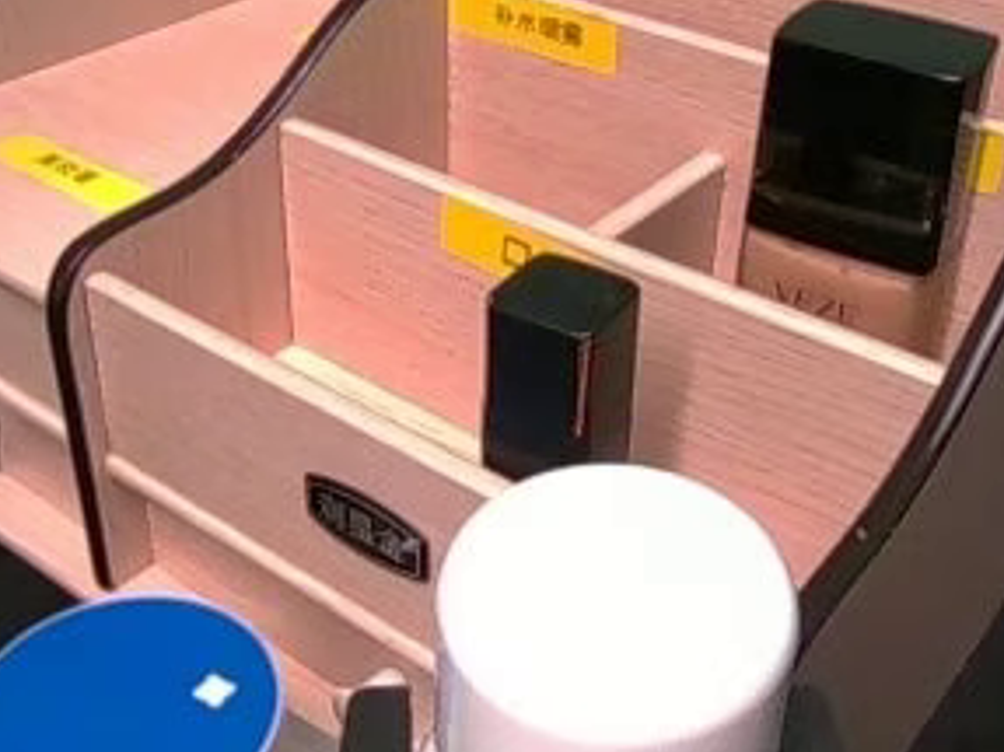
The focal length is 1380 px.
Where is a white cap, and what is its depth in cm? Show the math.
Position in the image: (613, 603)
Edges: (440, 670), (790, 679)
Span in pixels = sqrt((790 - 440)^2 + (679 - 670)^2) = 350 px
Physical span: about 3.1 cm
Distance = focal length * physical span / span in pixels = 1380 * 3.1 / 350 = 12.2 cm
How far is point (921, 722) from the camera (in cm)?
29.5
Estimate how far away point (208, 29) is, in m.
0.41
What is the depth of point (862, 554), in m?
0.20
